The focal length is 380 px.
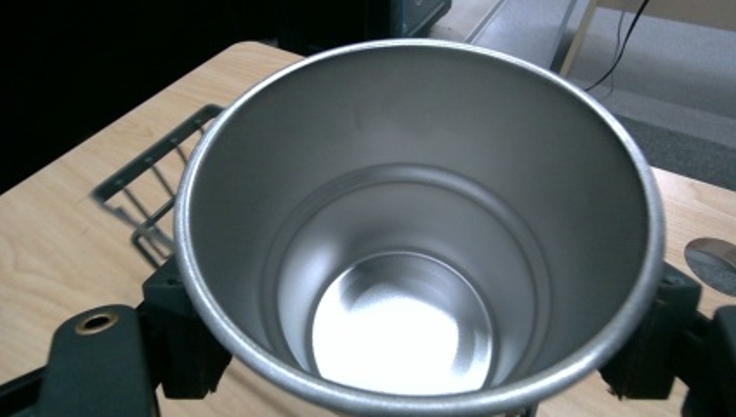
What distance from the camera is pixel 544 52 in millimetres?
1495

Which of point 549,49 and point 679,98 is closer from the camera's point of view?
point 679,98

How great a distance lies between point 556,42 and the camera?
5.017 feet

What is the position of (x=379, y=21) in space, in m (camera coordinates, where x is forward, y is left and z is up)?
(1.218, -0.039, 0.603)

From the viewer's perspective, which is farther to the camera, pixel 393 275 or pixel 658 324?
pixel 393 275

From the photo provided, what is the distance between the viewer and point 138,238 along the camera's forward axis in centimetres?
23.4

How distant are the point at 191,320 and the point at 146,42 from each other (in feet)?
2.945

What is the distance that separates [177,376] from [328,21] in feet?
4.188

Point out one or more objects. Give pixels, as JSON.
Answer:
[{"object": "shiny metal cup", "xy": [417, 244]}]

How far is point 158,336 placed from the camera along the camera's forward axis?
0.215 ft

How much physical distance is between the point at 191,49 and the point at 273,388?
0.867m

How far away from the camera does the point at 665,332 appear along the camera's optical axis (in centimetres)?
6.2

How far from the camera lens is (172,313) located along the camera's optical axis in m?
0.065

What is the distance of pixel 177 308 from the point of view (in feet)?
0.212

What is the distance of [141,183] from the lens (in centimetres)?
34.7

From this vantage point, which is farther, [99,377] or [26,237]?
[26,237]

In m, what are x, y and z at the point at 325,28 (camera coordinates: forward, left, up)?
(1.199, 0.133, 0.572)

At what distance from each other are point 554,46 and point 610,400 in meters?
1.626
